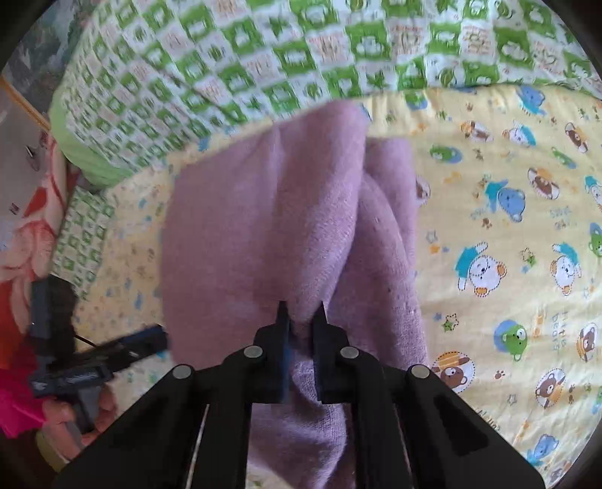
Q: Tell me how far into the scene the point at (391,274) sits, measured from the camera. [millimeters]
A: 118 millimeters.
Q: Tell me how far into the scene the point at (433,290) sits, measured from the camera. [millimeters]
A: 129 millimeters.
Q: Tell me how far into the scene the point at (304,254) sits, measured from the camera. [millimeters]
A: 118 millimeters.
